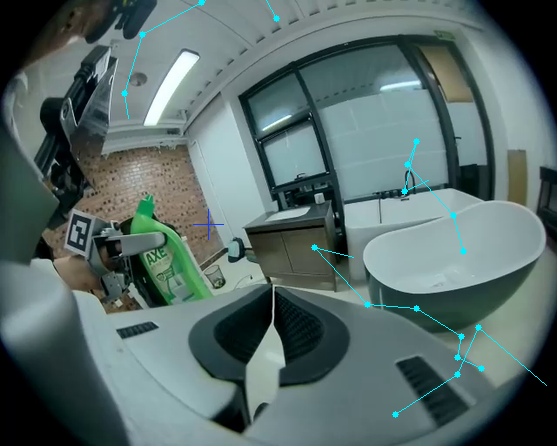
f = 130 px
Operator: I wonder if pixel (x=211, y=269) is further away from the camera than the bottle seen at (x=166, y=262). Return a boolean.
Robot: True
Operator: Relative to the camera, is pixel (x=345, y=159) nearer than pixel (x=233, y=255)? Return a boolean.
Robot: True
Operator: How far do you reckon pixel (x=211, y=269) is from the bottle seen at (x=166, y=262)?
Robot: Roughly 1.74 m
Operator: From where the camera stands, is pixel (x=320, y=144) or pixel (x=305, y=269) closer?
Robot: Pixel (x=305, y=269)
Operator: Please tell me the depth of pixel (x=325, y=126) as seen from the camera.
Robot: Roughly 1.37 m
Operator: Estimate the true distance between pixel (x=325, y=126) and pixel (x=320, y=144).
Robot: Roughly 0.24 m
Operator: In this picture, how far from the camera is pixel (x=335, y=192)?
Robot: Roughly 1.60 m
